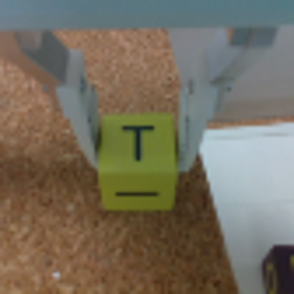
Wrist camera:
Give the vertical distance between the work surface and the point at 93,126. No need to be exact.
0.03 m.
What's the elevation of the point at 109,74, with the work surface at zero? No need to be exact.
0.00 m.
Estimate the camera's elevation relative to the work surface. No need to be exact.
0.16 m.
